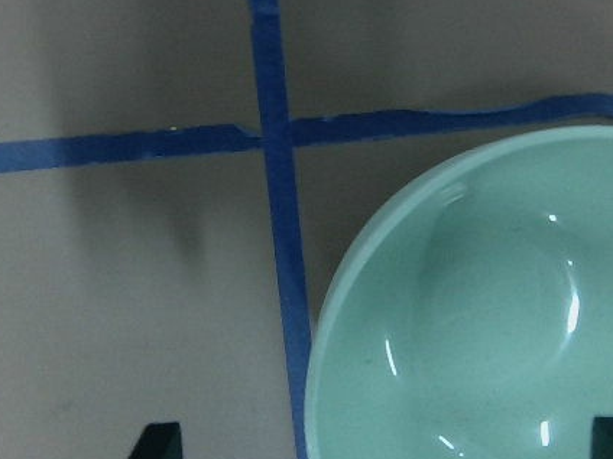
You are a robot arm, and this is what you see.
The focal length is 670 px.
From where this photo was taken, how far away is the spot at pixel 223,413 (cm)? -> 24.8 cm
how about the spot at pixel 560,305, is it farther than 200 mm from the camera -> yep
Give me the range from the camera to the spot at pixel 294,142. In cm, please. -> 22.8 cm
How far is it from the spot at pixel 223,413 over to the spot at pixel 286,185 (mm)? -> 87 mm
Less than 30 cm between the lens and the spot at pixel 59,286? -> yep
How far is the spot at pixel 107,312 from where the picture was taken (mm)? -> 235 mm
